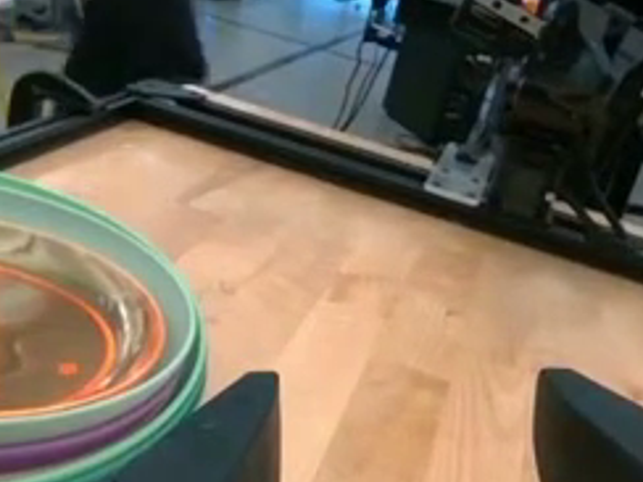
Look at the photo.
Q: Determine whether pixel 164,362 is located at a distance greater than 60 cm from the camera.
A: No
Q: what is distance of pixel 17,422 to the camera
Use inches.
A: The depth is 10.4 in.
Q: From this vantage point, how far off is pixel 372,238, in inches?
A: Around 26.3 in.
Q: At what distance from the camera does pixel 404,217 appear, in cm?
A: I'd say 73.0 cm.
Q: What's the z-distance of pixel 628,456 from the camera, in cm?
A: Maybe 7.9 cm.
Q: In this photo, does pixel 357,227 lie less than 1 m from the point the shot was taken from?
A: Yes
